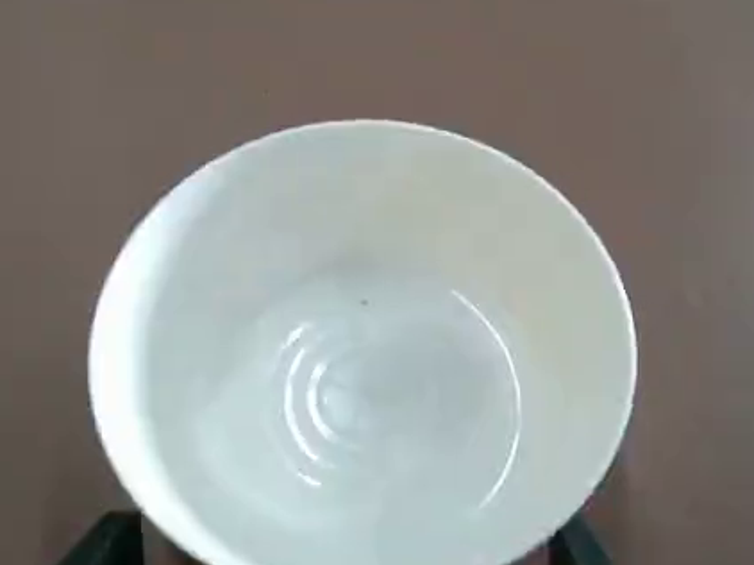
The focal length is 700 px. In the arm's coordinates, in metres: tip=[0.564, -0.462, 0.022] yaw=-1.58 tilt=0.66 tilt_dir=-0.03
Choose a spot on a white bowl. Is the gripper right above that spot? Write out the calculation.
White bowl: pixel (361, 335)
Where the gripper would land: (350, 524)
Offset right in the picture ≈ 0.001 m
Offset up in the picture ≈ 0.048 m
Picture right, in the arm's axes = (cos(yaw), sin(yaw)) = (cos(-1.58), sin(-1.58)) = (-0.009, -1.000)
Picture up, in the arm's axes = (-sin(yaw), cos(yaw)) = (1.000, -0.009)
Move = offset right × picture right + offset up × picture up = 0.001 × (-0.009, -1.000) + 0.048 × (1.000, -0.009) = (0.048, -0.001) m
Goal = tip + move = (0.564, -0.462) + (0.048, -0.001) = (0.612, -0.463) m
Length of the move = √(0.048² + (-0.001)²) = 0.048 m
Lined up (within 0.02 m)? 0.048 ≥ 0.02, so no
